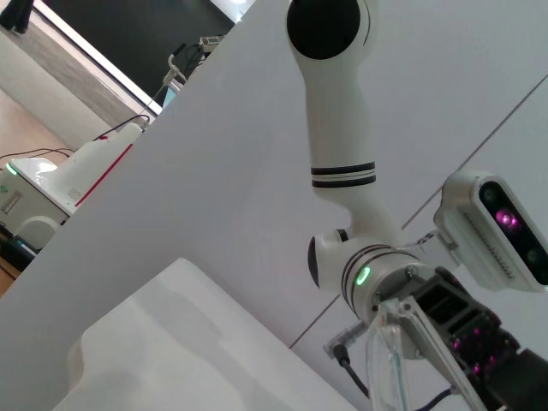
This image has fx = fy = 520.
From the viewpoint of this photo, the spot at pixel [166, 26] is 11.1 ft away.
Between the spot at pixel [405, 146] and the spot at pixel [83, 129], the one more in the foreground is the spot at pixel [405, 146].
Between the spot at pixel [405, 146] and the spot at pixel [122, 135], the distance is 3.9 ft.
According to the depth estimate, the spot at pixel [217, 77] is 2.3 ft from the camera.
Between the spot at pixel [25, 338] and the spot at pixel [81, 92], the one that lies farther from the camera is the spot at pixel [81, 92].
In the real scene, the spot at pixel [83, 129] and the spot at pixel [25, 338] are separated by 7.0 ft, point to point.
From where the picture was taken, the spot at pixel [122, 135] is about 5.5 ft away.
